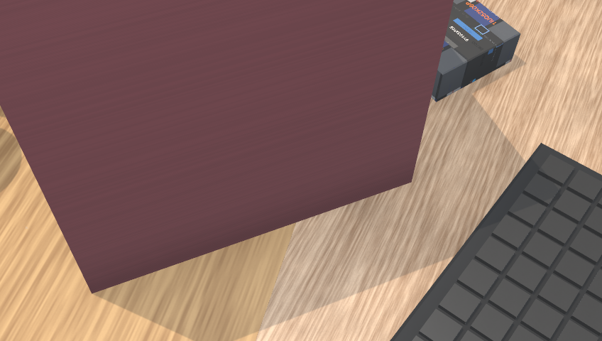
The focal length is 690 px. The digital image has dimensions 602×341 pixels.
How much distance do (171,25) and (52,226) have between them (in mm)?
193

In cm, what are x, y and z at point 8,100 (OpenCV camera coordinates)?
(-11.0, -2.6, 26.0)

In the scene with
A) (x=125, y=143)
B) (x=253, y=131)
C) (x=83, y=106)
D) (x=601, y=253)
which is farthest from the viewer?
(x=601, y=253)

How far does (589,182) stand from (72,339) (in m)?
0.307

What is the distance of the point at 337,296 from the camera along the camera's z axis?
380mm

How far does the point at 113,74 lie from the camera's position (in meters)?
0.271

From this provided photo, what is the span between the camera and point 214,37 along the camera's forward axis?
0.277 meters

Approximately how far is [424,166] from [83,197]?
215mm

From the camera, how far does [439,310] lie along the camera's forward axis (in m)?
0.361

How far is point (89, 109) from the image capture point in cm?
27.9

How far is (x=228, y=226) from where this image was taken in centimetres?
38.3

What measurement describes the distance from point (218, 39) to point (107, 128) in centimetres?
6.1

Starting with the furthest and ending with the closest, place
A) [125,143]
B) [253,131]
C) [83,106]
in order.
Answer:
[253,131]
[125,143]
[83,106]

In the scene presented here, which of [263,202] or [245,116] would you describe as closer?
[245,116]

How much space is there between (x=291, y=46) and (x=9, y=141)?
9.38 inches

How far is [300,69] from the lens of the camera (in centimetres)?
31.1

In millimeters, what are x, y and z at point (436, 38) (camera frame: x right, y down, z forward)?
(65, -64, 333)

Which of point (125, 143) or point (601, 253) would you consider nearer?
point (125, 143)

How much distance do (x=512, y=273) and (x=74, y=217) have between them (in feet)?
0.750

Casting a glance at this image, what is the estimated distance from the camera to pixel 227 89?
0.991ft

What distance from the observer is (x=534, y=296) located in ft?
1.201

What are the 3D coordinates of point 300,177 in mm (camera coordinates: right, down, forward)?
(0, 4, 376)
